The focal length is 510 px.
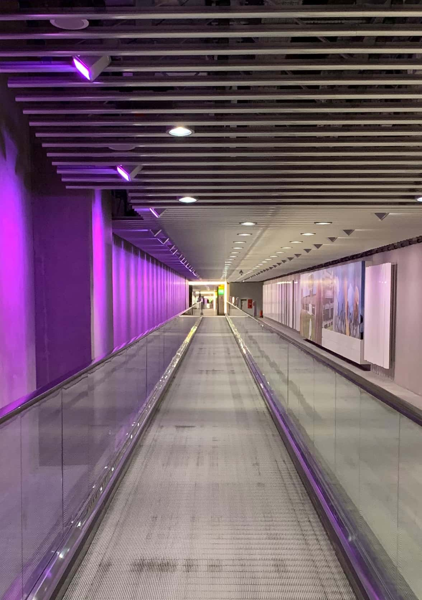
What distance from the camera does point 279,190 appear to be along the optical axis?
6703mm

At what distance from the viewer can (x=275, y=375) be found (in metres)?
6.89

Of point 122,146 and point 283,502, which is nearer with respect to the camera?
point 283,502

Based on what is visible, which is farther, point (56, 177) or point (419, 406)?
point (419, 406)

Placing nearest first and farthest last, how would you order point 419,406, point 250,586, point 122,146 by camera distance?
point 250,586
point 122,146
point 419,406

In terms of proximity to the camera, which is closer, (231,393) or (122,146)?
(122,146)

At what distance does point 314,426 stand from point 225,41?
10.1 feet

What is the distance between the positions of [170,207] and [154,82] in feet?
12.9

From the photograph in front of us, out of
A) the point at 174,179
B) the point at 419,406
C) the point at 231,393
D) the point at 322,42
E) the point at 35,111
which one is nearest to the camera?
the point at 322,42

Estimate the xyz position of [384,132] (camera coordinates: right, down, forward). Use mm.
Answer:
(1591, -1539, 4656)

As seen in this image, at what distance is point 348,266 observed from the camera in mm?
17594

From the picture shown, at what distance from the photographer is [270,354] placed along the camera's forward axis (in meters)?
7.78

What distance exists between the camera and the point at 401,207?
7.49 metres

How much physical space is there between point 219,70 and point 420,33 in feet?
4.14

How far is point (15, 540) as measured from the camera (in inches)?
89.1

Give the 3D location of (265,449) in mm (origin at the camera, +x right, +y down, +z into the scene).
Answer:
(517, 1435, 4852)

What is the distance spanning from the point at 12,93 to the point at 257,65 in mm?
3222

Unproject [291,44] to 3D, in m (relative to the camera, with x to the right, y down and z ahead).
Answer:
(0.51, -1.61, 3.19)

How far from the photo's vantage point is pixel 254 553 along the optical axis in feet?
9.71

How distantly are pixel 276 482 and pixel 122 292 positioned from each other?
36.4ft

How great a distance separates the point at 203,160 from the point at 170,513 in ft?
12.2

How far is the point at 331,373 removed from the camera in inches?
155

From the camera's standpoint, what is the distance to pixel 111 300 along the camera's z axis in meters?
8.72
